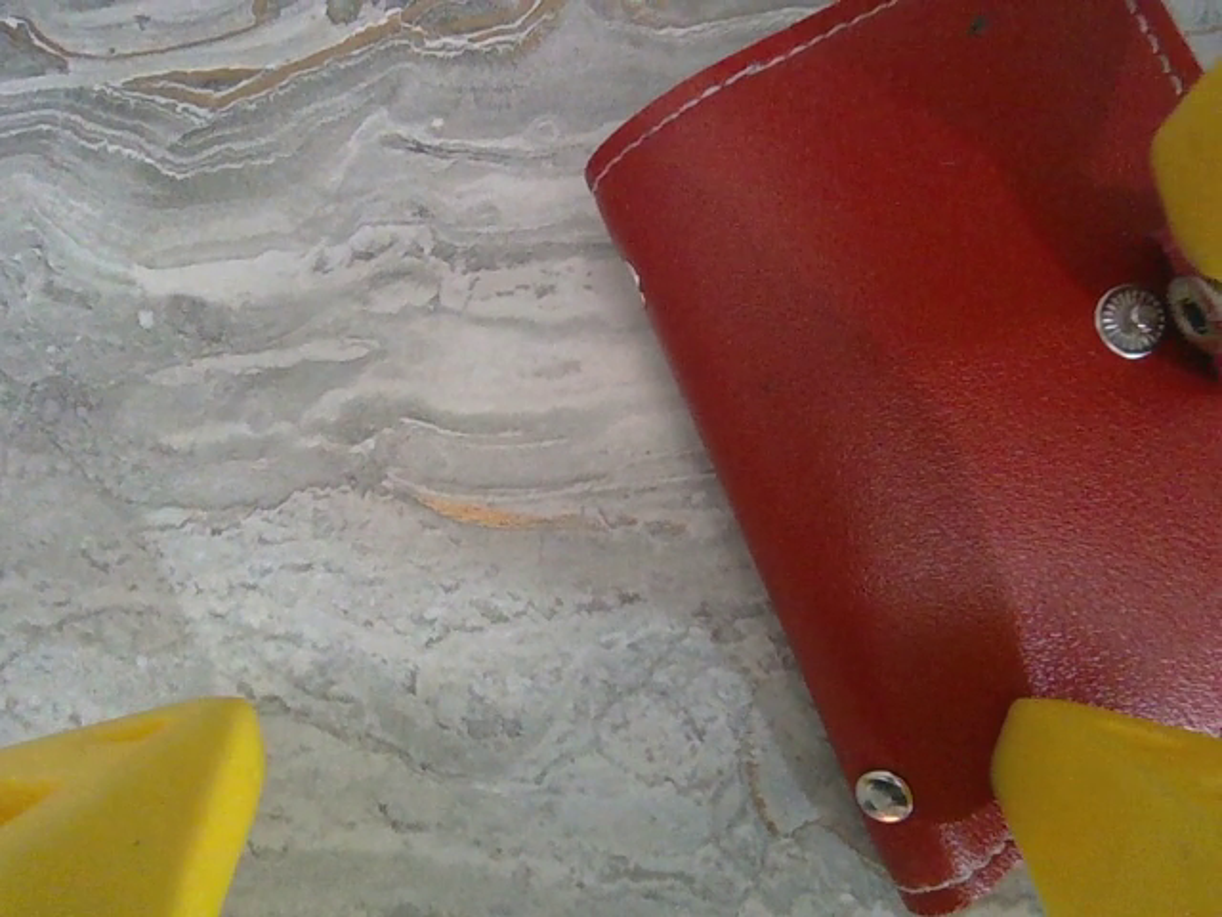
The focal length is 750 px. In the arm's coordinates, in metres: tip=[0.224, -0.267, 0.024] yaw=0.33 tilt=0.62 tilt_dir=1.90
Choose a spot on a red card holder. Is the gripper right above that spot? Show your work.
Red card holder: pixel (875, 220)
Where the gripper would land: (631, 727)
Gap right in the picture ~ 0.030 m
Gap up in the picture ~ 0.063 m
Picture right, in the arm's axes = (cos(yaw), sin(yaw)) = (cos(0.33), sin(0.33)) = (0.946, 0.324)
Picture up, in the arm's axes = (-sin(yaw), cos(yaw)) = (-0.324, 0.946)
Move = gap right * picture right + gap up * picture up = 0.030 * (0.946, 0.324) + 0.063 * (-0.324, 0.946) = (0.008, 0.069) m
New position = tip + move = (0.224, -0.267) + (0.008, 0.069) = (0.232, -0.198) m
Length of the move = sqrt(0.008**2 + 0.069**2) = 0.069 m
Lined up (within 0.02 m)? 0.069 >= 0.02, so no
